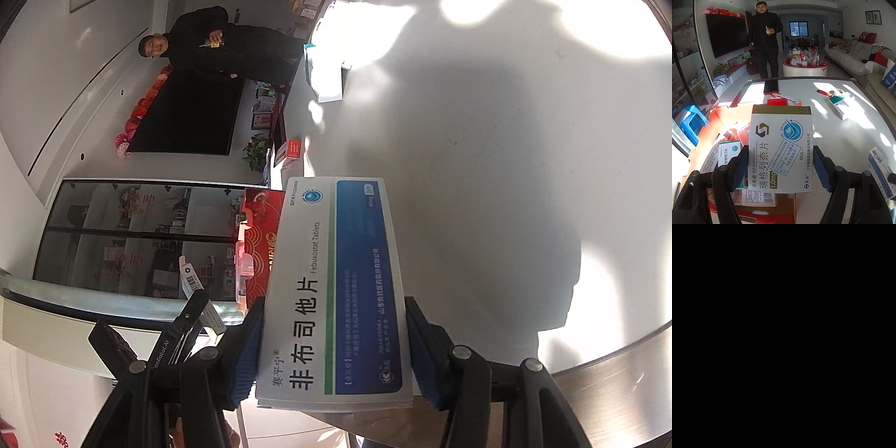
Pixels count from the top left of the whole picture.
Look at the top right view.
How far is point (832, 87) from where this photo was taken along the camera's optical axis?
0.52 metres

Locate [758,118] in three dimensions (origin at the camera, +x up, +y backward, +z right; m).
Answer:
(-0.007, -0.110, -0.027)

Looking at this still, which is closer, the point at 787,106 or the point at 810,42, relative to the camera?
the point at 787,106

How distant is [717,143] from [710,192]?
0.13 m

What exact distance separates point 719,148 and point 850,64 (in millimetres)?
2354

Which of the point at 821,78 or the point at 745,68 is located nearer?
the point at 821,78

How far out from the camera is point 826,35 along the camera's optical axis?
4.04m

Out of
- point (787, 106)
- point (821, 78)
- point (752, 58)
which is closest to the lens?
point (787, 106)

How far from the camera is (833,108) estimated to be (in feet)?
1.26

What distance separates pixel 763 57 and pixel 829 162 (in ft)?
5.72

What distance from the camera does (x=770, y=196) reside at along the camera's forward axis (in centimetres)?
14.1

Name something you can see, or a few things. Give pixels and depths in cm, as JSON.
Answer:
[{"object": "white repaglinide box", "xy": [780, 151], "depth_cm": 9.9}]

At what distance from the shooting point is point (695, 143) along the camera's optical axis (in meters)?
0.74

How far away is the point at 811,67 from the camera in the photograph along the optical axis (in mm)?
1404

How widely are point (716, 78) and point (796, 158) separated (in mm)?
1910

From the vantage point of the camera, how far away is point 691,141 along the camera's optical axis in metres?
0.70

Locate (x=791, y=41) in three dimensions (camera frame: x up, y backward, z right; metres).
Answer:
(4.111, -5.128, 0.496)

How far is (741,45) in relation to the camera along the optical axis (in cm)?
240.7
